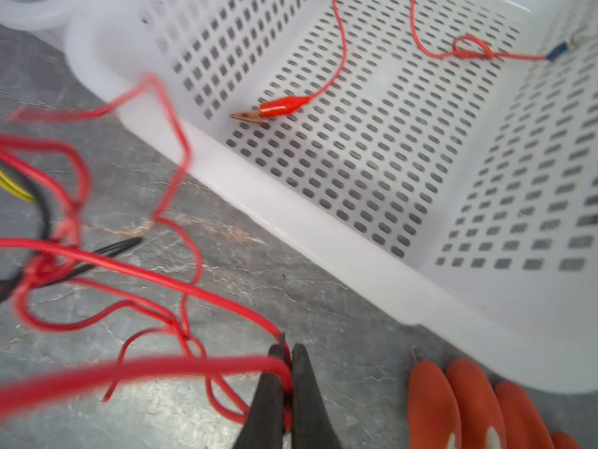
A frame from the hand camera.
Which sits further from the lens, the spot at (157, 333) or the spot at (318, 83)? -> the spot at (318, 83)
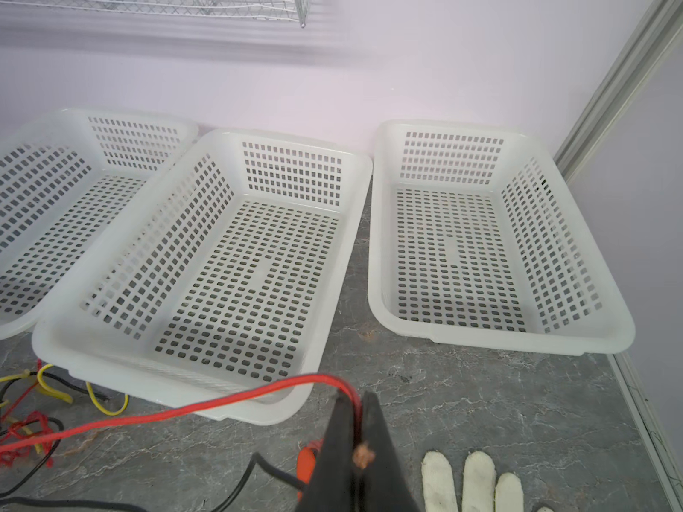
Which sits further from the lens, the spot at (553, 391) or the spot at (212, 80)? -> the spot at (212, 80)
